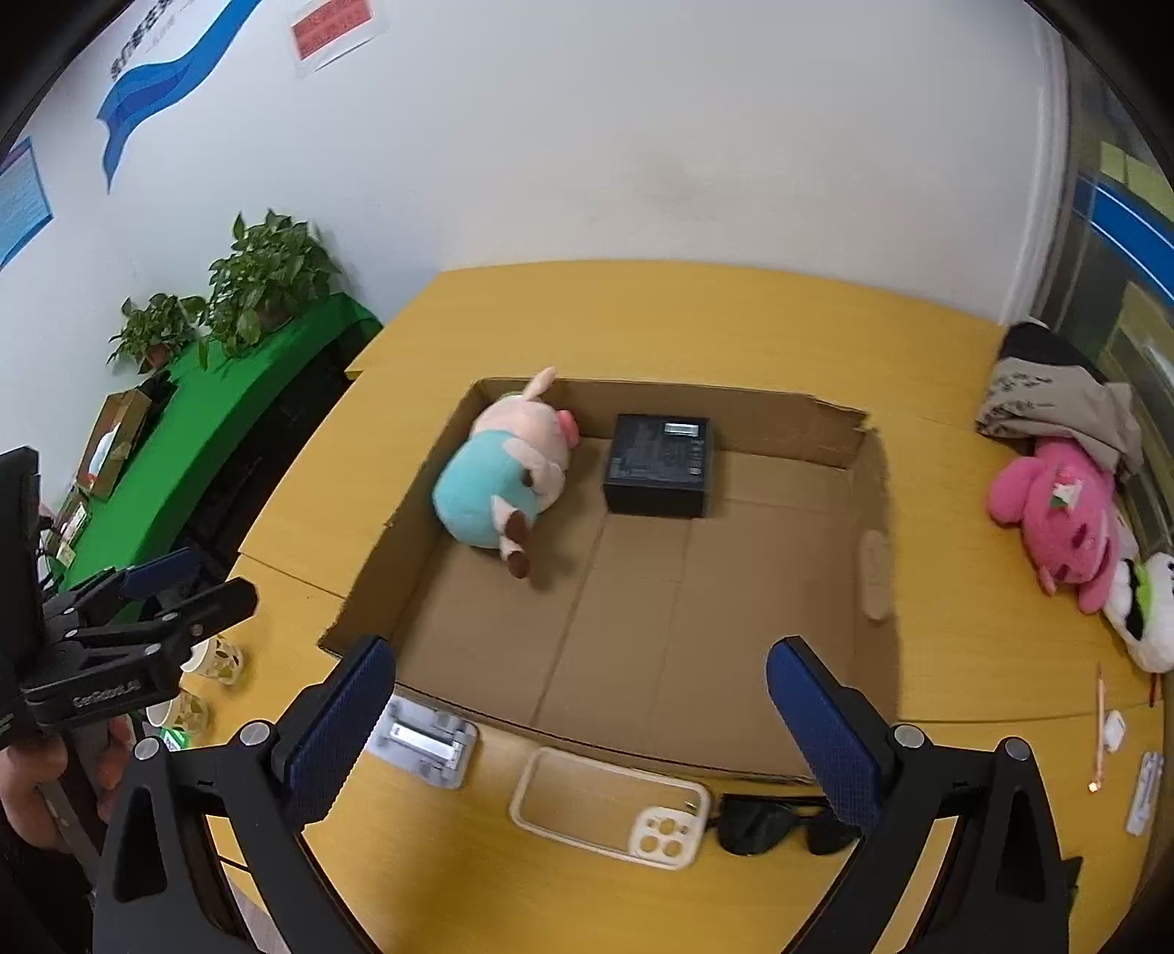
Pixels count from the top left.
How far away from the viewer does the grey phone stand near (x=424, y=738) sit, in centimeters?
It's about 33.0 cm away.
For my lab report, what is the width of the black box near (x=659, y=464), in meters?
0.096 m, roughly.
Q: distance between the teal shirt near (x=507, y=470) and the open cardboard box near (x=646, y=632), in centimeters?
I'd say 18.4 cm.
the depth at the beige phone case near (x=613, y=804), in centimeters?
Looks like 28.2 cm.
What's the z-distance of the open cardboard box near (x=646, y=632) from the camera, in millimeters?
The open cardboard box near (x=646, y=632) sits about 360 mm away.
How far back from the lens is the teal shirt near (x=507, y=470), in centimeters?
That's 39.7 cm.
